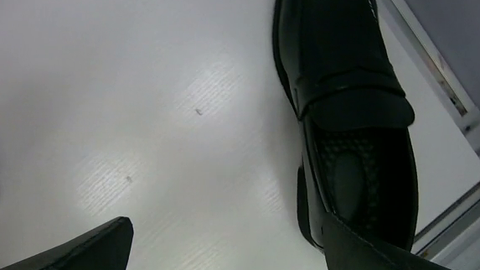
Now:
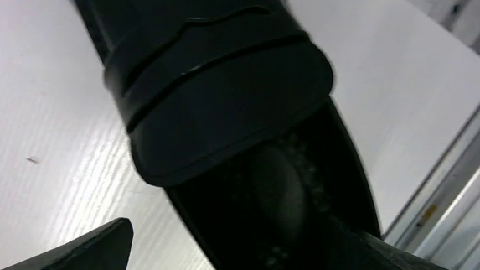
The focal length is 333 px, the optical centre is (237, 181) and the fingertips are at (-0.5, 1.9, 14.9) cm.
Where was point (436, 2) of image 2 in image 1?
[459, 118]
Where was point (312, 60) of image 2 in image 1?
[405, 106]
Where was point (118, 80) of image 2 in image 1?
[306, 83]
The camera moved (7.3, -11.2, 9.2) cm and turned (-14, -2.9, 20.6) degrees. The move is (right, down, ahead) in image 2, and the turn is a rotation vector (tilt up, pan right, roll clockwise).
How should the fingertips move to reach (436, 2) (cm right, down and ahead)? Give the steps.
In image 1: (459, 118)
Lens distortion: small
Corrected for the turn = (459, 118) rotated by (14, 2.9, -20.6) degrees = (453, -67)
Disparity in y = -67 - 2 = -69 px
Pixels from centre = -67 - 181 = -248 px
Depth = (focal length · move down - pixels from centre · move ahead) / disparity = (333 · (-11.2) - (-248) · 9.2) / (-69) = (-3729.6 - (-2281.6)) / (-69) = -1448 / (-69) = 21.0 cm
Right of the camera ≈ 12.7 cm
Down from the camera ≈ -11.5 cm
From the fingertips = (right, down, depth) - fingertips = (12.7, -11.5, 21.0) - (-0.5, 1.9, 14.9) = (13.2, -13.4, 6.1) cm
Is that point where the fingertips would close? no
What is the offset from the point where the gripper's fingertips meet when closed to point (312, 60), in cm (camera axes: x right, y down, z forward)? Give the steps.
In image 1: (405, 106)
Lens distortion: small
Corrected for the turn = (405, 106) rotated by (14, 2.9, -20.6) degrees = (389, -57)
Disparity in y = -57 - 60 = -117 px
Pixels from centre = -57 - 181 = -238 px
Depth = (focal length · move down - pixels from centre · move ahead) / disparity = (333 · (-11.2) - (-238) · 9.2) / (-117) = (-3729.6 - (-2189.6)) / (-117) = -1540 / (-117) = 13.2 cm
Right of the camera = (x - centre x) · depth / focal length = (312 - 237) · 13.2 / 333 = 3.0 cm
Down from the camera = (y - centre y) · depth / focal length = (60 - 181) · 13.2 / 333 = -4.8 cm
From the fingertips = (right, down, depth) - fingertips = (3.0, -4.8, 13.2) - (-0.5, 1.9, 14.9) = (3.5, -6.7, -1.7) cm
Is that point where the fingertips would close? no
